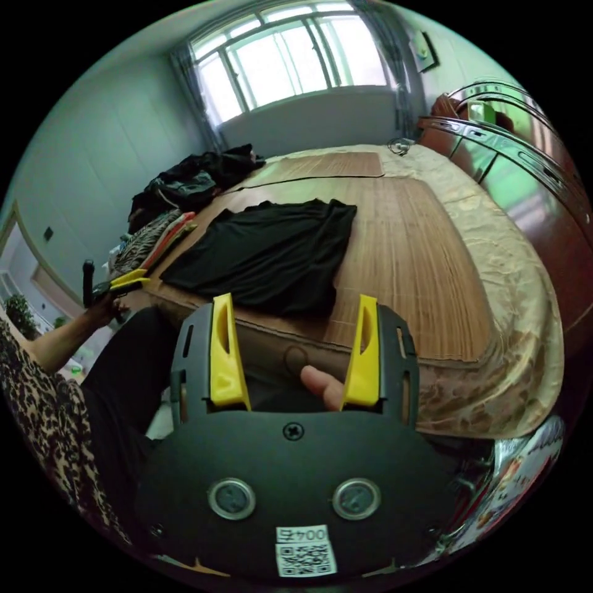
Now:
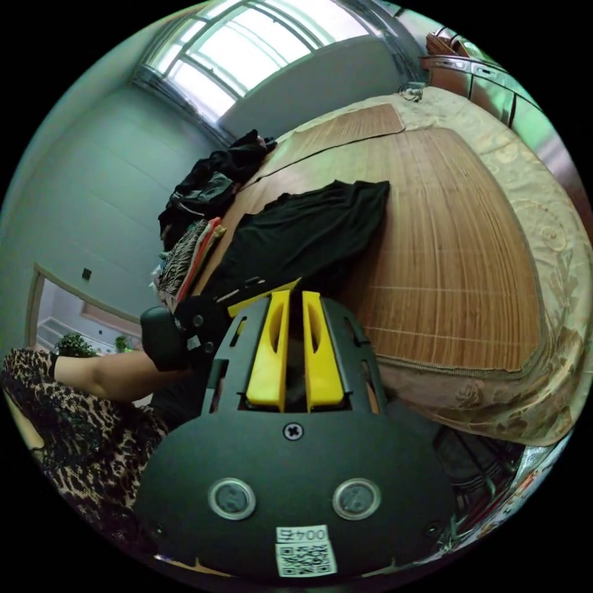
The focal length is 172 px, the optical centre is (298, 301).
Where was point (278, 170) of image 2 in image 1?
[261, 185]
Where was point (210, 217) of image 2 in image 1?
[185, 210]
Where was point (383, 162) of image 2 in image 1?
[358, 196]
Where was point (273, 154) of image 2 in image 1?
[260, 171]
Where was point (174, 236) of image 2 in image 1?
[142, 221]
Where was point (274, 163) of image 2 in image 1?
[259, 179]
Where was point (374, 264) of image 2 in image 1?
[339, 270]
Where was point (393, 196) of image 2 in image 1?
[361, 223]
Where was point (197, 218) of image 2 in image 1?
[171, 208]
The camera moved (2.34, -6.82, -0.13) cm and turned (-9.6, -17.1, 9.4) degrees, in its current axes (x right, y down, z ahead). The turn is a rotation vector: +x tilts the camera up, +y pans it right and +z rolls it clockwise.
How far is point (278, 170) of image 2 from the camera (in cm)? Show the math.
Match in image 1: (261, 185)
Lens distortion: too large to triangulate
Depth ≈ 74.0 cm
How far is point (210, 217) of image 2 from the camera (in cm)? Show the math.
Match in image 1: (185, 210)
Lens distortion: too large to triangulate
Depth ≈ 89.2 cm
